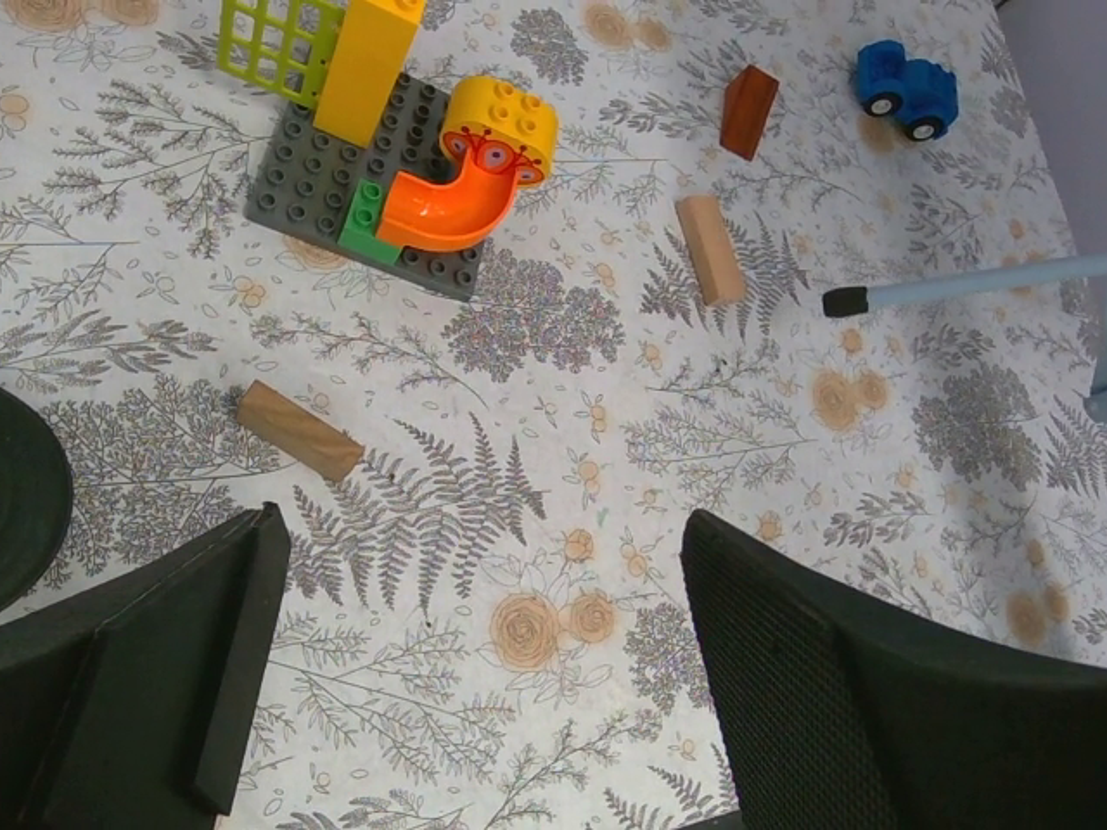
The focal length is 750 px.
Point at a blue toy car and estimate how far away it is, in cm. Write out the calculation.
Pixel: (905, 87)
Edges: (858, 61), (953, 120)
Apparent span = √((953 − 858)² + (120 − 61)²) = 112 px
True span ≈ 9.5 cm
Distance = focal length × true span ÷ apparent span = 750 × 9.5 ÷ 112 = 63.6 cm
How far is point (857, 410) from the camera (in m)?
0.529
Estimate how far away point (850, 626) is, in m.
0.084
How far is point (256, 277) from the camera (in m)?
0.384
